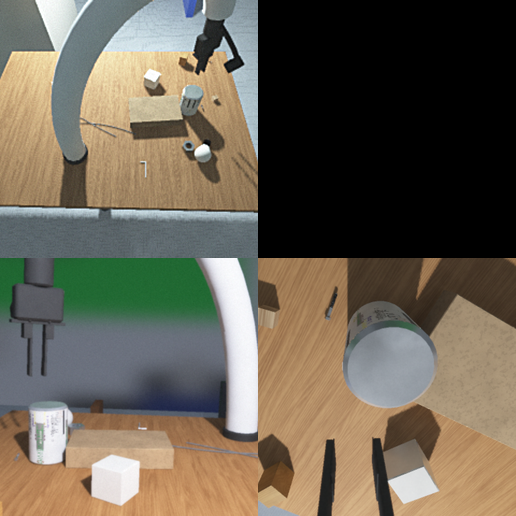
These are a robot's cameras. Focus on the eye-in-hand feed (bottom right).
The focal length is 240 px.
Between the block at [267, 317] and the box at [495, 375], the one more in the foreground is the block.
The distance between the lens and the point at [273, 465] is 14.0 inches.
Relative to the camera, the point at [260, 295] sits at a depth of 9.5 inches.
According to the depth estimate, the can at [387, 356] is 7.0 inches from the camera.
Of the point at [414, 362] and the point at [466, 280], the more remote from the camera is the point at [466, 280].
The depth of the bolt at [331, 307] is 10.0 inches.
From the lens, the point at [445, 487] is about 16.3 inches away.
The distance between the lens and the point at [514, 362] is 10.8 inches.
